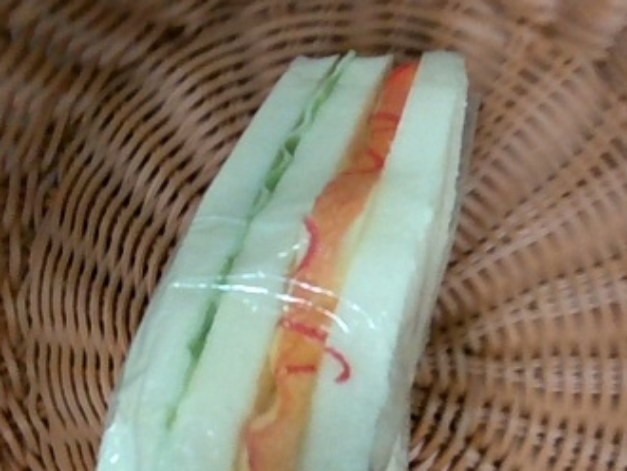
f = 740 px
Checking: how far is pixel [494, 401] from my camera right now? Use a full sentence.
From where the picture was taken, pixel [494, 401] is about 8.1 inches away.
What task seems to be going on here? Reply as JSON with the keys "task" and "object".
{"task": "picking up or placing an item in a wicker basket", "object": "wrapped sandwich"}
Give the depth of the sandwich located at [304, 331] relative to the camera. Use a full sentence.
The scene depth at the sandwich located at [304, 331] is 5.2 inches.
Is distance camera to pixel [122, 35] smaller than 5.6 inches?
No.
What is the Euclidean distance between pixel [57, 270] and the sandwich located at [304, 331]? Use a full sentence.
The actual distance between pixel [57, 270] and the sandwich located at [304, 331] is close to 4.7 inches.
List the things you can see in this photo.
a wrapped sandwich, a woven basket
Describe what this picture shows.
A sandwich with white bread, a green layer and an orange-red filling lies in clear plastic wrap on a brown woven wicker surface.
